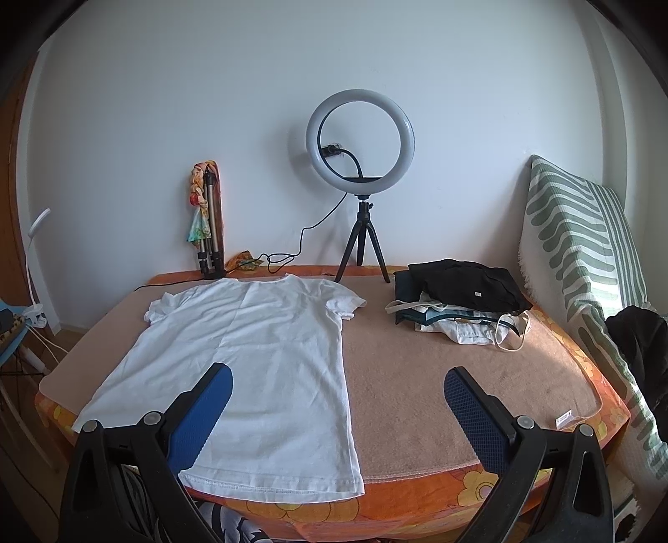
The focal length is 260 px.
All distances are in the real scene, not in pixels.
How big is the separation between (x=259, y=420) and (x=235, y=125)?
70.0 cm

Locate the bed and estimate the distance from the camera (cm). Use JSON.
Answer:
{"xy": [439, 368], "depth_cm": 36.5}

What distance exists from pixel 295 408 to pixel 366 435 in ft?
0.31

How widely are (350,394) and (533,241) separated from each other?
0.69 metres

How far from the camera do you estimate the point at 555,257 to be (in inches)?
20.97

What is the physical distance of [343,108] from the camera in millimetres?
549

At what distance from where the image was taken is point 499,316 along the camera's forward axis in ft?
1.38

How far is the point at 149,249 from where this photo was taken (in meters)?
0.73

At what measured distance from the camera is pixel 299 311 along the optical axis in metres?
0.51

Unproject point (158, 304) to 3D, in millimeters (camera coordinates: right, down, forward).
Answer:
(-447, 37, 530)

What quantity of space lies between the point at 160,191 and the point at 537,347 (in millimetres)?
1076

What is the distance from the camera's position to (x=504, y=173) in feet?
2.00

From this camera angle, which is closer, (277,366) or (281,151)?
(277,366)

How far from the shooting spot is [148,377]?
1.041 feet

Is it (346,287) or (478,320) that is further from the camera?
(346,287)

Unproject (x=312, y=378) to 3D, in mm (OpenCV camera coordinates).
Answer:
(-35, 124, 347)

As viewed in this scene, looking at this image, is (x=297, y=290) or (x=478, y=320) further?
(x=297, y=290)

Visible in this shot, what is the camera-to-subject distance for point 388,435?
0.27 meters
